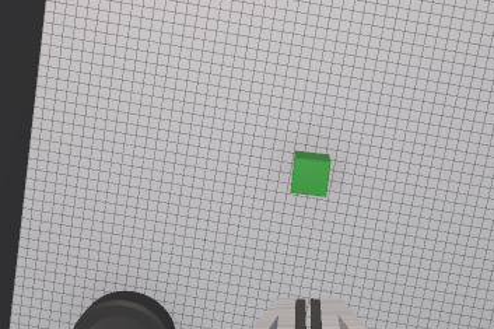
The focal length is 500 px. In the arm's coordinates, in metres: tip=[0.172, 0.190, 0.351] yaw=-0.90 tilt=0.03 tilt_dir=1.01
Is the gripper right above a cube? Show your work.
Cube: at (311, 174)
Where the gripper would land: (307, 117)
Gap right in the image ≈ 0.001 m
Gap up in the image ≈ -0.042 m
Image right, in the arm's axes = (cos(yaw), sin(yaw)) = (cos(-0.90), sin(-0.90)) = (0.622, -0.783)
Image up, in the arm's axes = (-sin(yaw), cos(yaw)) = (0.783, 0.622)
Move = gap right * image right + gap up * image up = 0.001 * (0.622, -0.783) + (-0.042) * (0.783, 0.622) = (-0.032, -0.027) m
New position = tip + move = (0.172, 0.190) + (-0.032, -0.027) = (0.140, 0.163) m
Length of the move = sqrt((-0.032)^2 + (-0.027)^2) = 0.042 m
Lined up (within 0.02 m)? 0.042 >= 0.02, so no
